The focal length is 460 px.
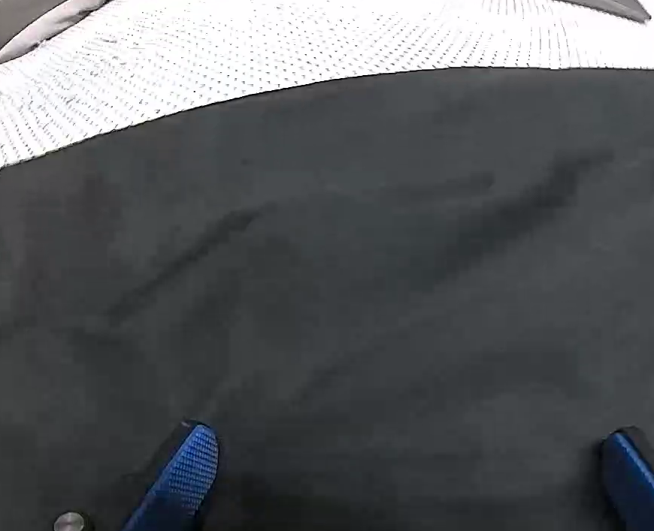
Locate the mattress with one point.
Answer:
(197, 49)

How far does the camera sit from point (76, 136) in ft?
0.889

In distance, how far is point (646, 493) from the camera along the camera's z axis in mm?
74

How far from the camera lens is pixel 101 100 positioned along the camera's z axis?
0.302m

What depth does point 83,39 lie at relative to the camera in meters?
0.419
